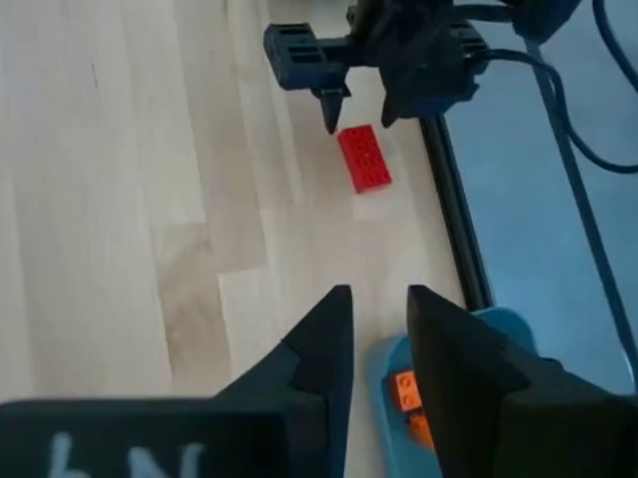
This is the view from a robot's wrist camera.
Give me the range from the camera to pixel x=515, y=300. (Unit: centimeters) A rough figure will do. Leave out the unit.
142
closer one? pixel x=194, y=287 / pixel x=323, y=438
pixel x=323, y=438
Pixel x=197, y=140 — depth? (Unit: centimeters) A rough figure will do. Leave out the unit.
40
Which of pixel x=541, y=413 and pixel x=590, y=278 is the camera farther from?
pixel x=590, y=278
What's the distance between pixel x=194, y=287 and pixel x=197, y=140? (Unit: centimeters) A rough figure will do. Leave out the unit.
13
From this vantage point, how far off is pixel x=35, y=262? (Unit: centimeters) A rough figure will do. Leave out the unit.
34
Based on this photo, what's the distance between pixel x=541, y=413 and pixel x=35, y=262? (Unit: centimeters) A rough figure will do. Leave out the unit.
38
